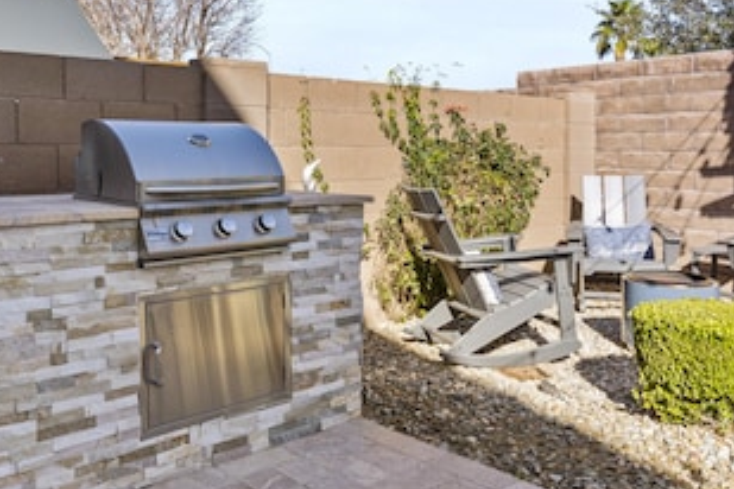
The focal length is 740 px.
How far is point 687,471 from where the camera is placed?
3.04 metres

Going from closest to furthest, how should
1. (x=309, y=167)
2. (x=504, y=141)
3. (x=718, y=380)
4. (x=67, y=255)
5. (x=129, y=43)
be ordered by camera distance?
1. (x=67, y=255)
2. (x=718, y=380)
3. (x=309, y=167)
4. (x=504, y=141)
5. (x=129, y=43)

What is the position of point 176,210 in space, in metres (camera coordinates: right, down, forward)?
(-0.67, -0.12, 2.52)

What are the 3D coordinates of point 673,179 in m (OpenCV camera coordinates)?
(2.56, -0.58, 6.52)

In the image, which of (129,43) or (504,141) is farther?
(129,43)

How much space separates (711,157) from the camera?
6292 mm

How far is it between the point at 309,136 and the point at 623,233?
2816 mm

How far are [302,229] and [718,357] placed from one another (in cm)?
184

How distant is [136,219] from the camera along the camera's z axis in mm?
2443

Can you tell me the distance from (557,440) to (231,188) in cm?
178

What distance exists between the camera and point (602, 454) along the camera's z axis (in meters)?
3.18

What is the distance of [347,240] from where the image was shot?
323cm

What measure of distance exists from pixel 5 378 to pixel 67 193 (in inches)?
48.6

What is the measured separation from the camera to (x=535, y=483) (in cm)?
285

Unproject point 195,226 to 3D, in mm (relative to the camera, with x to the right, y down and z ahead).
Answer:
(-615, -68, 2574)

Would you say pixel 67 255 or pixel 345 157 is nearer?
pixel 67 255

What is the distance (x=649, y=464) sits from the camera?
3.09 m

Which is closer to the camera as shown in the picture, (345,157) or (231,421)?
(231,421)

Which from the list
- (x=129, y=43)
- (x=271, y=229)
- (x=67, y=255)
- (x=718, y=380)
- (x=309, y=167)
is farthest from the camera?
(x=129, y=43)

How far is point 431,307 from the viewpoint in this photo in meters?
5.48

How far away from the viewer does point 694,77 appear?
632cm

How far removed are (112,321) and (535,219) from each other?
4.52 m

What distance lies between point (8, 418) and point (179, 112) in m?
1.94
